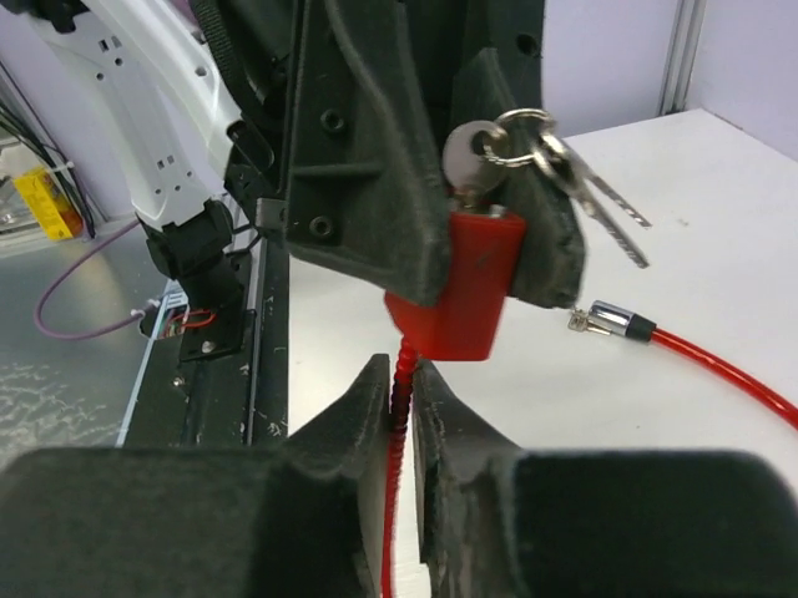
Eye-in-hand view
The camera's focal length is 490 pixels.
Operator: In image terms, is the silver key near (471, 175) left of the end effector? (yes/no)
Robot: No.
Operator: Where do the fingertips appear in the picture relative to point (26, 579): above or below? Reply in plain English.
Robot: In the picture, the fingertips are above point (26, 579).
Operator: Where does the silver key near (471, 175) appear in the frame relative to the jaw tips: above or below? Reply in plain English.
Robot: In the frame, the silver key near (471, 175) is above the jaw tips.
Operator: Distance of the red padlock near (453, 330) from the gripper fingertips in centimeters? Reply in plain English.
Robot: The red padlock lies roughly 6.2 cm from the fingertips.
